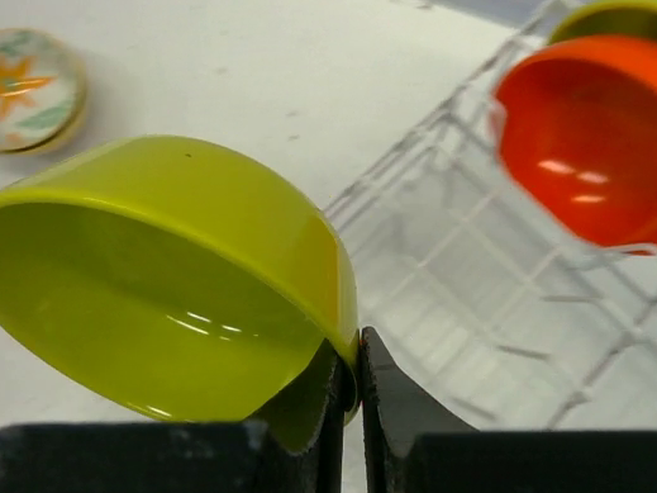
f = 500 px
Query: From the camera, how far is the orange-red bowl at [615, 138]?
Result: Approx. 23.5 centimeters.
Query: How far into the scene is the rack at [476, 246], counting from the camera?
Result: Approx. 49.3 centimeters.
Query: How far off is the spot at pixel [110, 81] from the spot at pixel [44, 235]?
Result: Approx. 43.7 centimeters.
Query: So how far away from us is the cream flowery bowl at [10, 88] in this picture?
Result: Approx. 50.8 centimeters.
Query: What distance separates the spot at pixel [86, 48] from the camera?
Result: Approx. 54.7 centimeters.
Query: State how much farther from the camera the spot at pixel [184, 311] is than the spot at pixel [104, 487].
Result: Approx. 16.8 centimeters.
